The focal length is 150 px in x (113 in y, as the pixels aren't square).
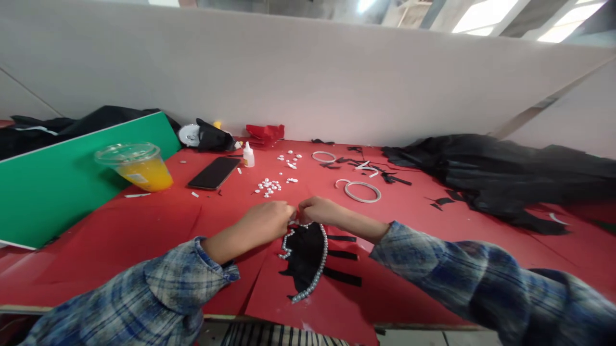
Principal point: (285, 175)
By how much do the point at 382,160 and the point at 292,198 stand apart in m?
0.412

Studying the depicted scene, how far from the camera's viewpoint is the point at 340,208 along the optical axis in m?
0.228

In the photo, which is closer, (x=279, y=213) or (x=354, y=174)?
(x=279, y=213)

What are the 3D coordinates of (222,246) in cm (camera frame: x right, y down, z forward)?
(-7.5, 11.2, 18.2)

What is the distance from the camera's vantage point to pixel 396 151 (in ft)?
1.958

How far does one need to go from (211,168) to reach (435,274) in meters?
0.495

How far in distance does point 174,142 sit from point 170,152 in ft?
0.150

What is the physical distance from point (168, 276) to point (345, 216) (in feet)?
0.722

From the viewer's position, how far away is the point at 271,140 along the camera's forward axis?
613 millimetres

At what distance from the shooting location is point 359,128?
65.8 centimetres

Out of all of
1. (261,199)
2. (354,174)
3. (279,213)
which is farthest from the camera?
(354,174)

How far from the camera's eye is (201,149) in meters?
0.507

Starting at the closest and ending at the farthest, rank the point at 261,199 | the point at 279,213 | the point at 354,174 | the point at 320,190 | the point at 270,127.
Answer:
the point at 279,213
the point at 261,199
the point at 320,190
the point at 354,174
the point at 270,127

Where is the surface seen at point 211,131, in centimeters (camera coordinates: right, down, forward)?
(-24.1, -18.7, 49.3)

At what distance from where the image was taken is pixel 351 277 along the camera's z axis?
8.77 inches

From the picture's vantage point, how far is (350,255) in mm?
249

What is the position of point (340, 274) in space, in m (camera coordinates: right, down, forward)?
(0.080, 0.192, 0.224)

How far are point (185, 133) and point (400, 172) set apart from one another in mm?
703

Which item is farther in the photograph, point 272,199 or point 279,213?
point 272,199

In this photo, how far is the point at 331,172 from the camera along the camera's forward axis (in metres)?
0.457

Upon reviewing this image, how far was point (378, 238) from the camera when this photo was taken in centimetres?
18.9

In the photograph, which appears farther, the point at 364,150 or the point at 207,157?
the point at 364,150

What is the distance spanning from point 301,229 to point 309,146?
17.19 inches
